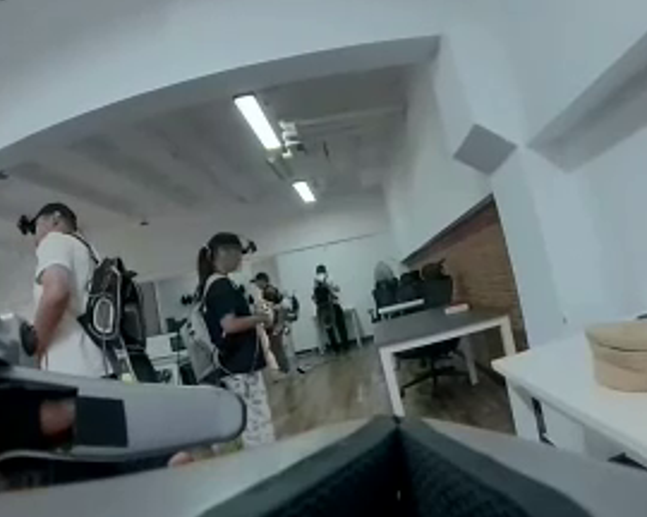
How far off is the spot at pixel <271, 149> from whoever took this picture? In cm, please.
The spot at pixel <271, 149> sits about 419.3 centimeters away.
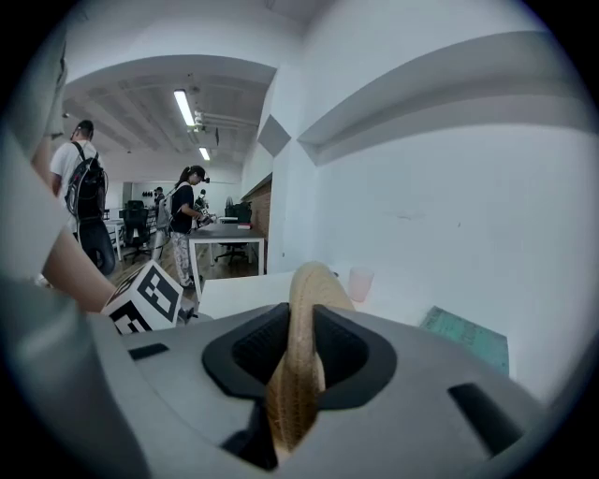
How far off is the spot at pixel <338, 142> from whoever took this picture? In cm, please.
The spot at pixel <338, 142> sits about 65.8 centimeters away.
